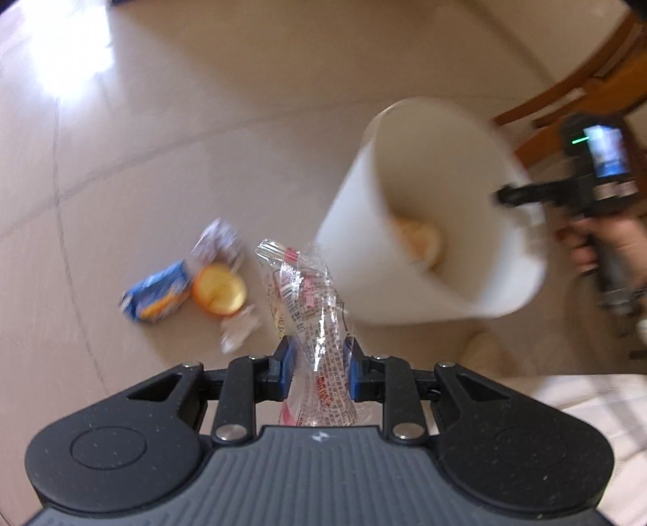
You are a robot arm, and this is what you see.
The camera's distance to the spot at pixel (290, 172) comes out to 0.521 m.
The straight-line distance between the spot at pixel (392, 47) and the spot at pixel (194, 346) is 1.032 m.
The depth at the spot at pixel (412, 78) is 0.757 m.
From the viewpoint of this photo, the spot at pixel (194, 346) is 0.402 m away.
The spot at pixel (115, 212) sits 0.398 m from the camera.
Looking through the camera, the spot at pixel (392, 47) is about 0.779 m away.
